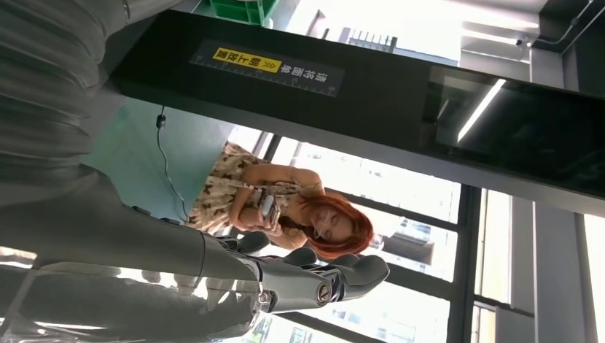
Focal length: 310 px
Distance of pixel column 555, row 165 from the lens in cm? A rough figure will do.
34
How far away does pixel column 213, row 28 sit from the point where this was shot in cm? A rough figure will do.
46
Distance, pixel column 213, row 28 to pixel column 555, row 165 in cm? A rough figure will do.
47
